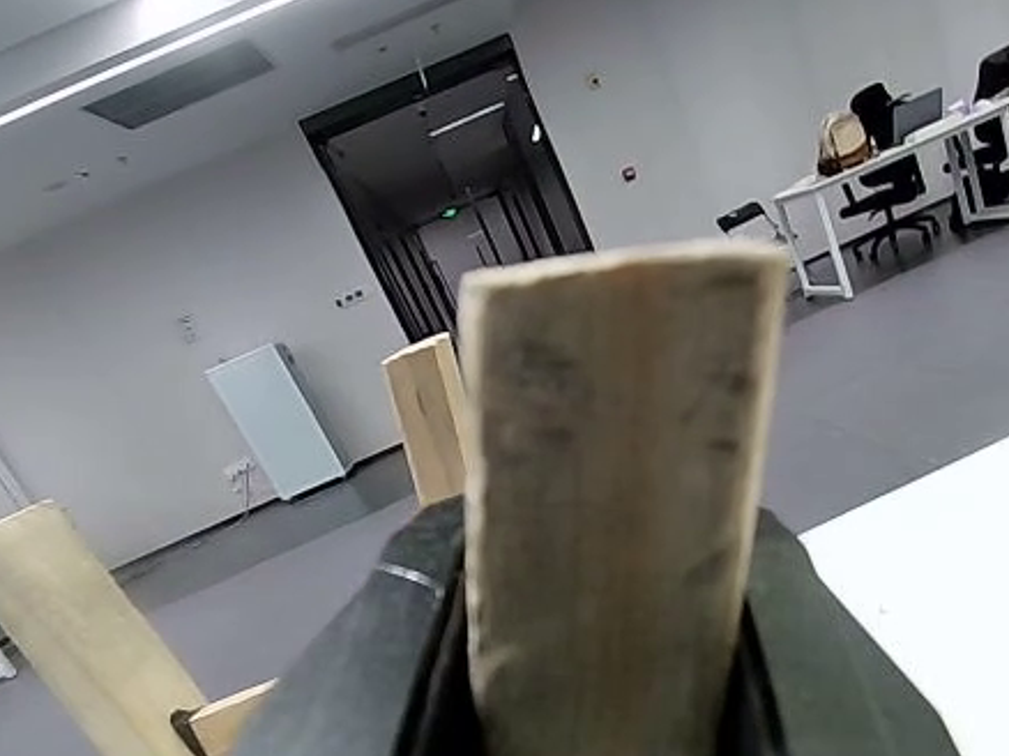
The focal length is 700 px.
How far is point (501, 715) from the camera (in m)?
0.065
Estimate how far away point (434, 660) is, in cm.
6.1
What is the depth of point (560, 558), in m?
0.061
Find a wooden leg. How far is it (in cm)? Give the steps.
Pixel: (618, 367)
Endpoints: (471, 608), (740, 608)
Size in pixels = 740 - 471 = 269 px
True size: about 2.4 cm
Distance from the camera = focal length * true size / size in pixels = 700 * 2.4 / 269 = 6.2 cm
